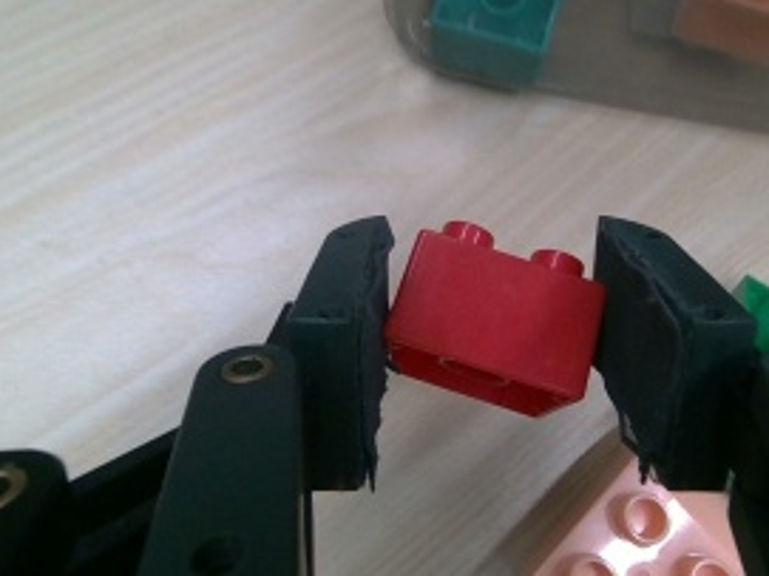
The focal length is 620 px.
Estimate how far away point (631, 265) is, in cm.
8.9
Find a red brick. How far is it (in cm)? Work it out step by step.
Pixel: (492, 324)
Edges: (401, 286), (597, 351)
Apparent size = √((597 − 401)² + (351 − 286)²) = 206 px
Real size ≈ 3.2 cm
Depth = focal length × real size ÷ apparent size = 620 × 3.2 ÷ 206 = 9.6 cm
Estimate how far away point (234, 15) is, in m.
0.191
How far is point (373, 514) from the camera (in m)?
0.137
